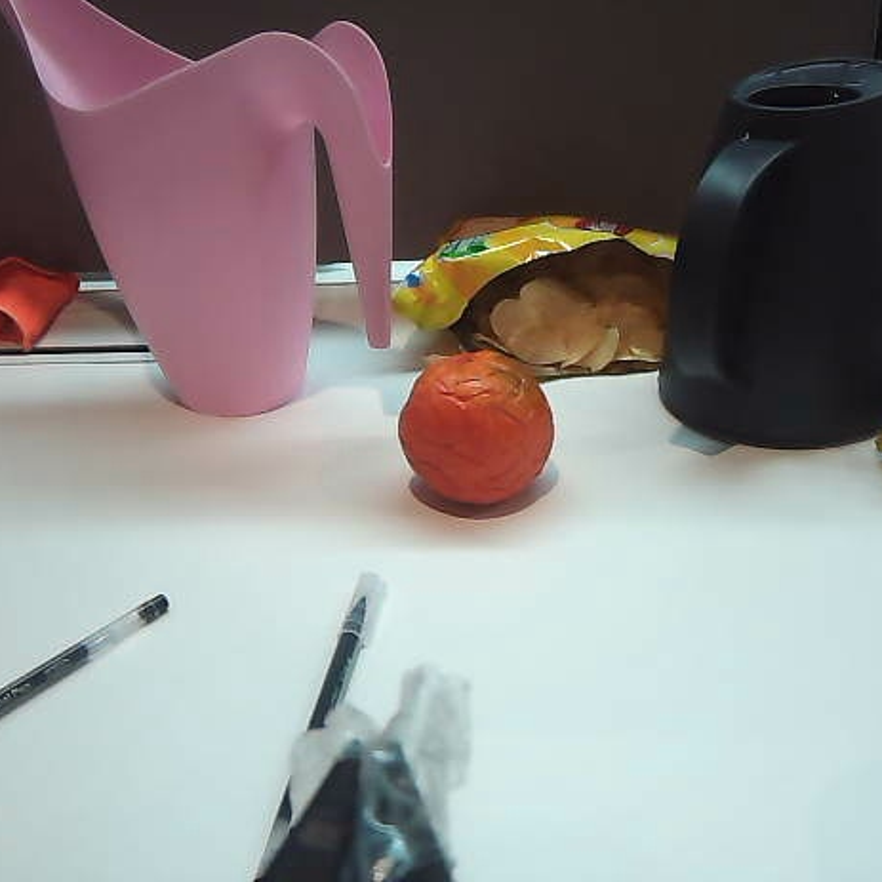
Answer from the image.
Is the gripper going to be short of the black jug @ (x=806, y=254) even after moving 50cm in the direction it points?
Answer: no
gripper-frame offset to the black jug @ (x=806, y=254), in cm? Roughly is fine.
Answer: 17 to the right / 7 down / 33 forward
